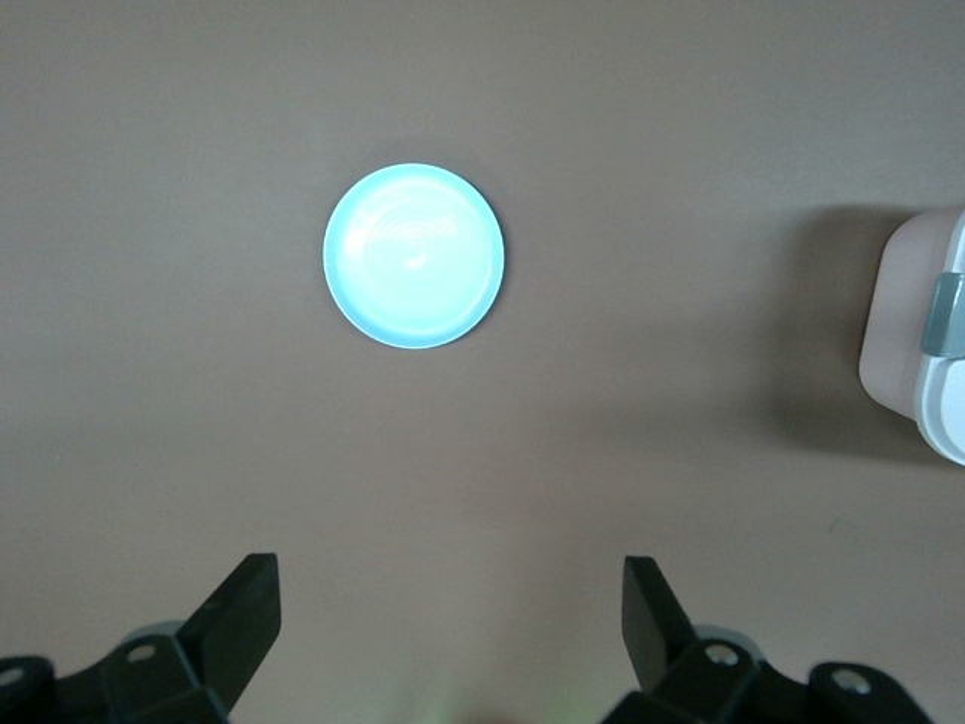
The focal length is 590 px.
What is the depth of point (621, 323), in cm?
60.9
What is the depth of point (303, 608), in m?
0.687
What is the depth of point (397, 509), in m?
0.659
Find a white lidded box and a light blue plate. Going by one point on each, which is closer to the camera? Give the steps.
White lidded box: at (920, 349), depth ≈ 46.3 cm
Light blue plate: at (415, 257), depth ≈ 60.2 cm
Compare the depths: 46.3 < 60.2
Closer to the camera: white lidded box
